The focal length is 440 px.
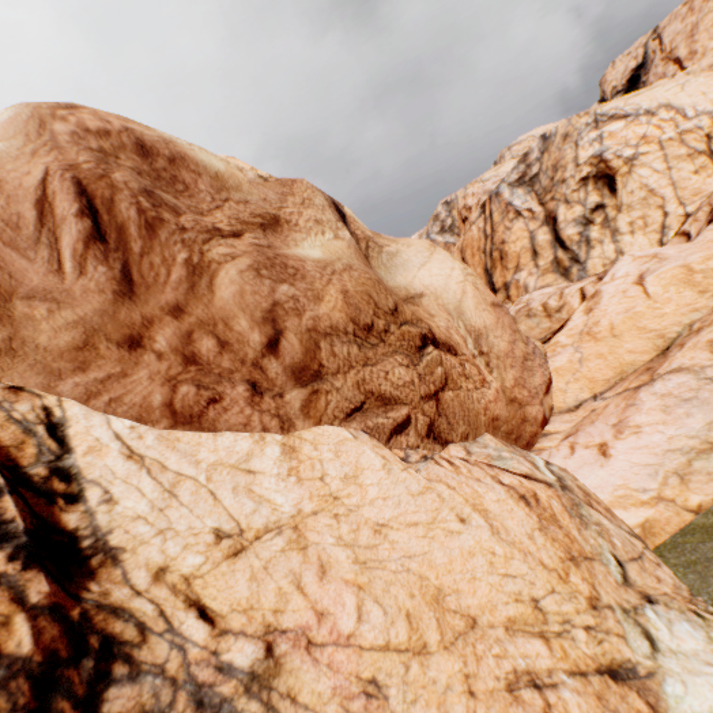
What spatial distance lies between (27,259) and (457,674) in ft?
28.8

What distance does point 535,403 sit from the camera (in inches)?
536

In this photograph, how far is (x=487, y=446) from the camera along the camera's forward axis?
10789 mm

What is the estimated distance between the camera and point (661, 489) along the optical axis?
32.0 feet

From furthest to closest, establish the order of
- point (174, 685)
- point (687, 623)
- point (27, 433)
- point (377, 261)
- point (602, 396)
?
point (602, 396)
point (377, 261)
point (687, 623)
point (27, 433)
point (174, 685)

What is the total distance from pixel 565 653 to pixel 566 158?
29.7 m

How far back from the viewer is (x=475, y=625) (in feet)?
18.6

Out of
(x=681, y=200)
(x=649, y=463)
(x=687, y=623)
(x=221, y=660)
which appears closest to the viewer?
(x=221, y=660)

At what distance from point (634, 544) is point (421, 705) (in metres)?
6.00

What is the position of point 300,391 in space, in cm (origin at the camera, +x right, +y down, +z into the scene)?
(-111, 70, 859)

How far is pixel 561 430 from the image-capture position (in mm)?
13768

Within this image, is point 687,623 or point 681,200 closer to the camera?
point 687,623

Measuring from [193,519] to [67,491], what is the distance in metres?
1.68

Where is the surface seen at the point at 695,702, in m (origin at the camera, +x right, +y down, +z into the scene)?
(4.24, 4.32, 5.27)

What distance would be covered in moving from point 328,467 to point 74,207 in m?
6.24

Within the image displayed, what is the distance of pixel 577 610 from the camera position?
20.3 feet

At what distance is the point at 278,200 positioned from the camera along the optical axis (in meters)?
11.5

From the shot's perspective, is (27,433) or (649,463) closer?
(27,433)

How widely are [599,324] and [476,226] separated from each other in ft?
75.1

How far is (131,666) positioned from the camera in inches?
160

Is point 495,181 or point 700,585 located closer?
point 700,585

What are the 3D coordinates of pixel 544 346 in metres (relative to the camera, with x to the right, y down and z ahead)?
(7.43, -0.38, 17.15)

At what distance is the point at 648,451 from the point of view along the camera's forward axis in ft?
34.4
